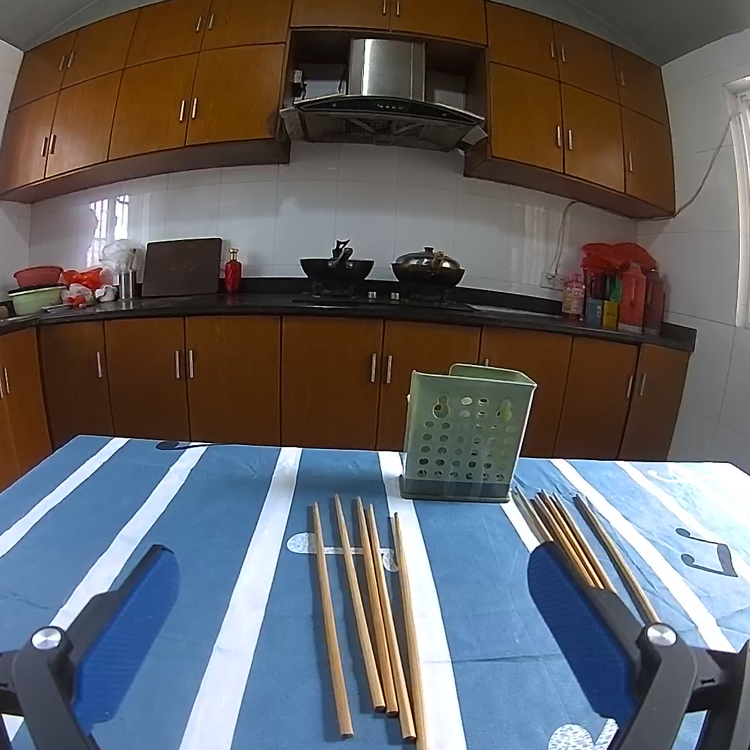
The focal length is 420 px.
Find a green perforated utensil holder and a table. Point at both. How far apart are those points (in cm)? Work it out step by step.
Green perforated utensil holder: at (463, 430), depth: about 43.4 cm
Table: at (152, 533), depth: about 36.0 cm
Difference in the image plane: about 32.4 cm
Depth difference = 43.4 - 36.0 = 7.4 cm
Total distance = sqrt(difference in the image plane^2 + depth difference^2) = sqrt(32.4^2 + 7.4^2) = 33.2 cm
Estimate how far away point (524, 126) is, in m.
1.397
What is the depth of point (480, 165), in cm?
160.1
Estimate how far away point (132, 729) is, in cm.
17.1
